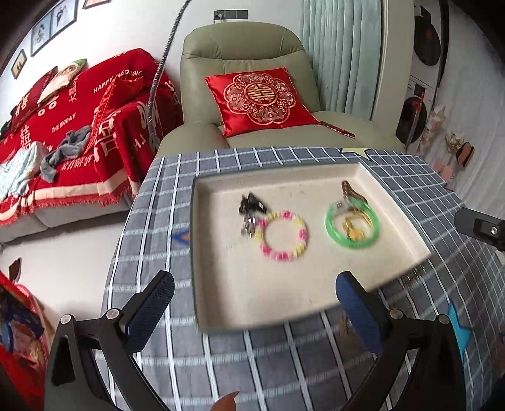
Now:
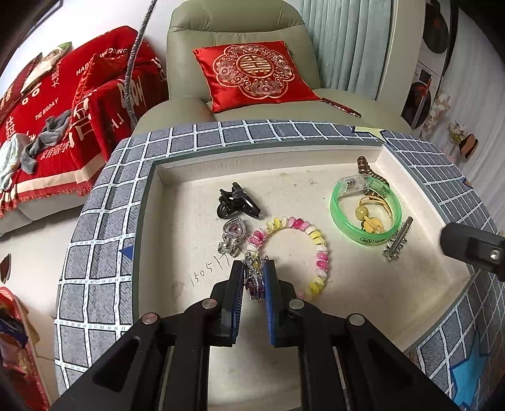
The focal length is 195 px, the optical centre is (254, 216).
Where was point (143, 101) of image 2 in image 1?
[159, 122]
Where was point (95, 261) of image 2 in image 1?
[147, 244]
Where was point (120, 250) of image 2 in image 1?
[169, 236]
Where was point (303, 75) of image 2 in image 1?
[304, 100]
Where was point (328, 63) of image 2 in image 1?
[327, 86]
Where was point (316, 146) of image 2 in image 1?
[308, 166]
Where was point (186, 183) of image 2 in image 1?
[213, 193]
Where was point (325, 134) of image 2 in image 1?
[316, 156]
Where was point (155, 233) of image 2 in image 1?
[198, 223]
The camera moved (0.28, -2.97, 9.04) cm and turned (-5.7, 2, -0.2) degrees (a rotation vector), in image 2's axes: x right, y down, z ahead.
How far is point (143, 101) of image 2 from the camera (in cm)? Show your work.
Same point in image 1: (159, 122)
Lens distortion: too large to triangulate
Estimated depth ~ 75.2 cm
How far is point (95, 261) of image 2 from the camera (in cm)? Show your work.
Same point in image 1: (147, 244)
Lens distortion: too large to triangulate
Estimated depth ~ 13.6 cm
